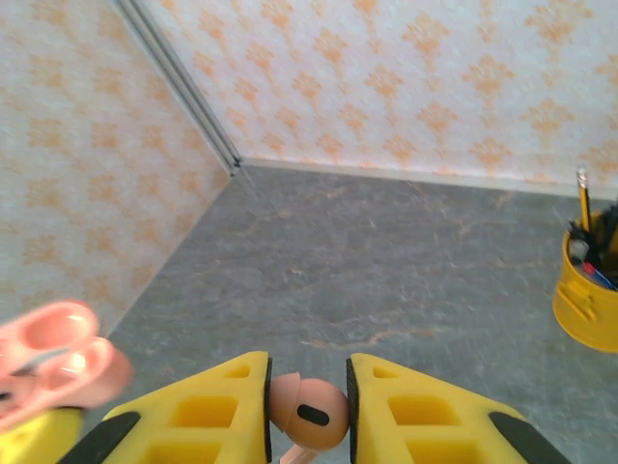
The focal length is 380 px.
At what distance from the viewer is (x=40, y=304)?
0.634m

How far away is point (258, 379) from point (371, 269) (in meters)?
0.485

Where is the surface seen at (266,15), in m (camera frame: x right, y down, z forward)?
(-0.071, -0.322, 0.567)

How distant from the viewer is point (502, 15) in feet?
1.370

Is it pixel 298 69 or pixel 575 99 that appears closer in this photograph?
pixel 575 99

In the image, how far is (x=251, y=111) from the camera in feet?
2.493

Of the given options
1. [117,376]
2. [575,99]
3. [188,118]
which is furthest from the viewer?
[188,118]

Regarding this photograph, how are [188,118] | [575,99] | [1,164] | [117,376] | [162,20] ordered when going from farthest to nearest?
[188,118]
[162,20]
[1,164]
[575,99]
[117,376]

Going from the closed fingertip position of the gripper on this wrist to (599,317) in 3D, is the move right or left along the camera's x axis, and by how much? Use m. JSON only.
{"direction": "right", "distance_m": 0.261}

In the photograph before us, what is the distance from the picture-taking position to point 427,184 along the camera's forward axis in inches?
24.27

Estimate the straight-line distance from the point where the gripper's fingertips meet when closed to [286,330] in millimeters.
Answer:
457

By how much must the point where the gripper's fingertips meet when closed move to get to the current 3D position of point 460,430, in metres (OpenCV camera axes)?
(0.022, -0.004, -0.035)

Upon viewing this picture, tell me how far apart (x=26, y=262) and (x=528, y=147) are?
792 millimetres

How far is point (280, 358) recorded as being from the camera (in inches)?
20.10

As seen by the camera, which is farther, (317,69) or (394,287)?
(317,69)

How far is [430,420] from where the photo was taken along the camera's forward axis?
71mm

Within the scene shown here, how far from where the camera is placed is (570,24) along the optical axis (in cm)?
39.5

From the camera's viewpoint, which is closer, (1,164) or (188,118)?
(1,164)

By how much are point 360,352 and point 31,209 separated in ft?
1.840

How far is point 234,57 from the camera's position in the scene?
66.8cm

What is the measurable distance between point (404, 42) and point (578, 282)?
14.04 inches

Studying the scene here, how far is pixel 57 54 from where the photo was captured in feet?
1.962

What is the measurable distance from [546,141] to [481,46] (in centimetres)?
16.0

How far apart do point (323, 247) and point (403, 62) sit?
0.971 ft

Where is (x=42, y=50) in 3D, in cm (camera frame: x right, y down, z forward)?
(-42.0, -27.6, 58.0)

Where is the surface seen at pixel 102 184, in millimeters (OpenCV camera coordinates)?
(-385, -82, 688)

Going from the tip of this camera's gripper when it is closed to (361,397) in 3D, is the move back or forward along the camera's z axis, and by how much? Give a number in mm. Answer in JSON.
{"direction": "back", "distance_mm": 24}
